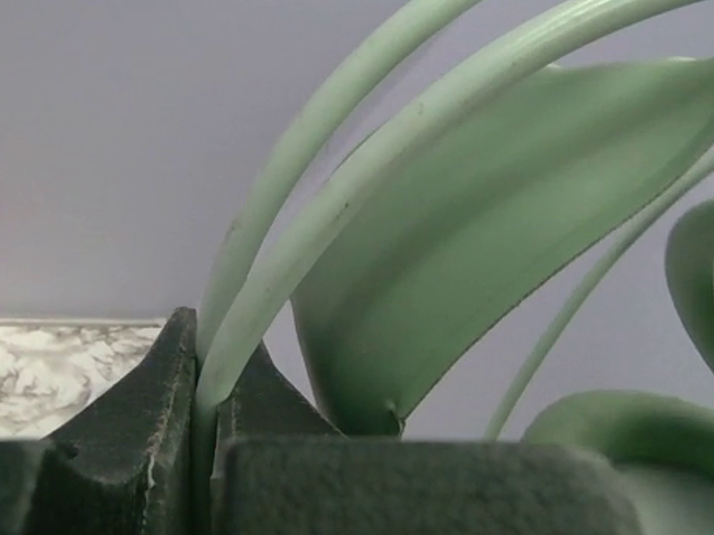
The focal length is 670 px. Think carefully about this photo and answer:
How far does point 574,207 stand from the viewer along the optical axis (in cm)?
10.4

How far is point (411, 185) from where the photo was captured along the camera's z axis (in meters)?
0.11

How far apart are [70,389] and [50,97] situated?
40.9 centimetres

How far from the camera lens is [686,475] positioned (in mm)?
218

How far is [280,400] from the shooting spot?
0.09 meters

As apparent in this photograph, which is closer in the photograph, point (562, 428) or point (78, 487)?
point (78, 487)

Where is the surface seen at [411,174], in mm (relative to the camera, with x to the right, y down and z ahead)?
(8, -15, 111)

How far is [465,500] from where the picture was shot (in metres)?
0.03

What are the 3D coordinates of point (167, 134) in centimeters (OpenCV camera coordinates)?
(-22.2, -15.5, 75.8)

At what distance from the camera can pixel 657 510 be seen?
20.5 centimetres

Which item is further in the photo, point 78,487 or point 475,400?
point 475,400

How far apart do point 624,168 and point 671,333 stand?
0.72 metres

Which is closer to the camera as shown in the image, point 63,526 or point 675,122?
point 63,526

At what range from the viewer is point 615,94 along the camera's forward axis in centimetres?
10.7

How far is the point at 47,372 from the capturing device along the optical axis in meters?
0.84

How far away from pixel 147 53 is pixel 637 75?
0.63 meters

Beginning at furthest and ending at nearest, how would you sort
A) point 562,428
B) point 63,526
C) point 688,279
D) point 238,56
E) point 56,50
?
point 238,56
point 56,50
point 562,428
point 688,279
point 63,526

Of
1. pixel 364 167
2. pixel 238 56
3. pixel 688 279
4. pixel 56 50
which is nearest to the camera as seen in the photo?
pixel 364 167

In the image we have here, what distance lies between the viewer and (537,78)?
0.360 feet

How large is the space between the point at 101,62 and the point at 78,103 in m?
0.05

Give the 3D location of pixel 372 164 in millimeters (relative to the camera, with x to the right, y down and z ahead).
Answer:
(2, -14, 93)

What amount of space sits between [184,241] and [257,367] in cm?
87.7

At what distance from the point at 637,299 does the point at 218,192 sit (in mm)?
516
